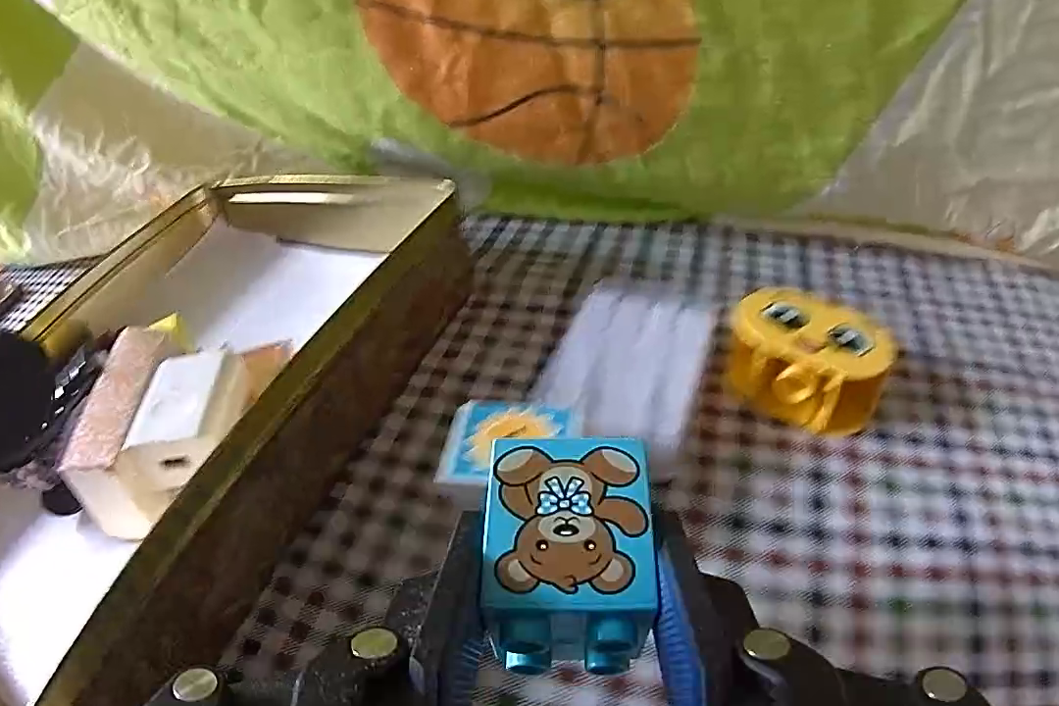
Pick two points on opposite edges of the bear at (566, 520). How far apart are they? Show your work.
Actual span ≈ 2.3 cm
Edges: (520, 520), (647, 520)
Span in the image = 647 − 520 = 127 px
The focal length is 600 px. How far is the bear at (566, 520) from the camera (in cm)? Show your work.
Distance from the camera = focal length × actual span / span in the image = 600 × 2.3 / 127 = 10.9 cm
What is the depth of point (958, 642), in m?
0.140
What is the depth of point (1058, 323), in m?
0.238
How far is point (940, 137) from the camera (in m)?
0.232
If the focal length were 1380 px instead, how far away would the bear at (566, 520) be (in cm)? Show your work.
Distance from the camera = focal length × actual span / span in the image = 1380 × 2.3 / 127 = 25.0 cm
